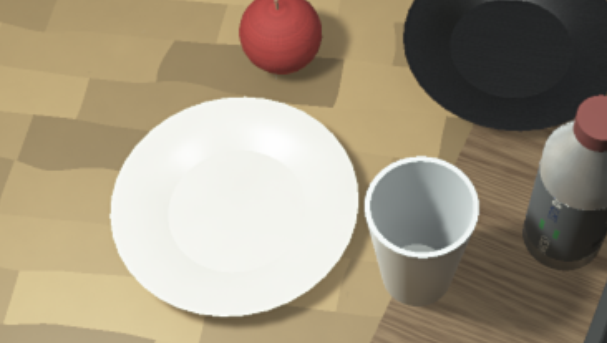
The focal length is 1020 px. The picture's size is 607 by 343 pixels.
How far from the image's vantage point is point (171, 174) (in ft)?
2.43

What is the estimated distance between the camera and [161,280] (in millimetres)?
691

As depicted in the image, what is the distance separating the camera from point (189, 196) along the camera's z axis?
2.408 feet

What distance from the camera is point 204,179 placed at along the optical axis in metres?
0.74

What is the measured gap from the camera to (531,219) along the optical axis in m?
0.67

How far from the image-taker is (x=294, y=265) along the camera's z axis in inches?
27.31

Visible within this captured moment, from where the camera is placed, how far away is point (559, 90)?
753mm
